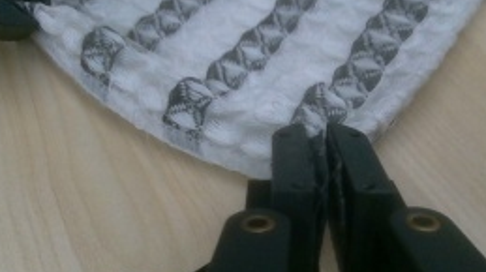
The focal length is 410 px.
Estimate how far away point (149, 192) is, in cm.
11.6
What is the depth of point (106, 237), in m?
0.111
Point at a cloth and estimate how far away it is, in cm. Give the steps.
Location: (248, 19)
Edge pixels: (38, 41), (455, 41)
Span in pixels = 455 - 38 = 417 px
Physical span: about 14.0 cm
Depth = focal length * physical span / span in pixels = 410 * 14.0 / 417 = 13.8 cm
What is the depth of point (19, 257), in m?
0.108
